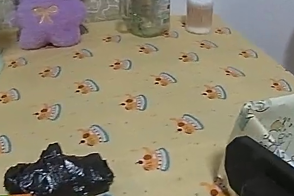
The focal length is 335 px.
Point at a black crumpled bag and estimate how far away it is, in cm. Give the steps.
Position in the image: (61, 176)
Opposite edges: (3, 182), (108, 165)
Size in the image = √((108 − 3)² + (182 − 165)²) = 106 px
Real size ≈ 10.3 cm
Distance from the camera = focal length × real size ÷ size in the image = 335 × 10.3 ÷ 106 = 32.6 cm
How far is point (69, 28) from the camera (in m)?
0.605
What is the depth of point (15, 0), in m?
0.663
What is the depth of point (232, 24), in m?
0.804
